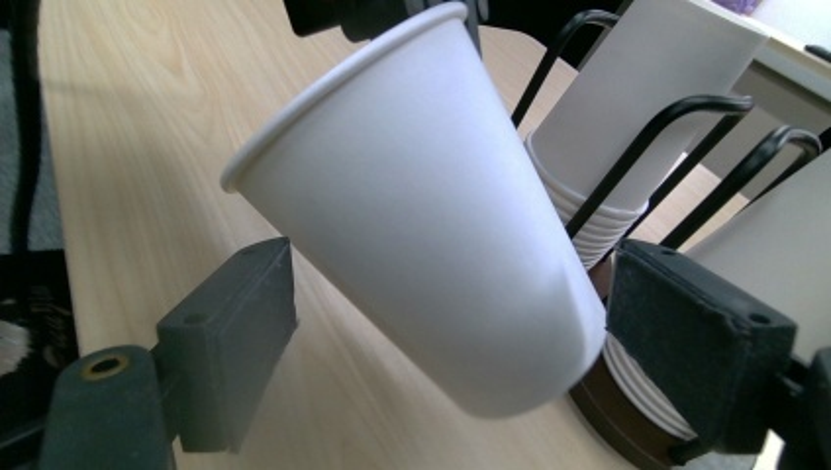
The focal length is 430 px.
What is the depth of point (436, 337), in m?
0.103
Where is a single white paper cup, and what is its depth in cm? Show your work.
Position in the image: (422, 214)
Endpoints: (324, 77), (597, 349)
Apparent size = sqrt((597 - 324)**2 + (349 - 77)**2) = 385 px
True size ~ 8.1 cm
Distance = focal length * true size / apparent size = 430 * 8.1 / 385 = 9.0 cm
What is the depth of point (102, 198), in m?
0.191
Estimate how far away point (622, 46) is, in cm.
18.4
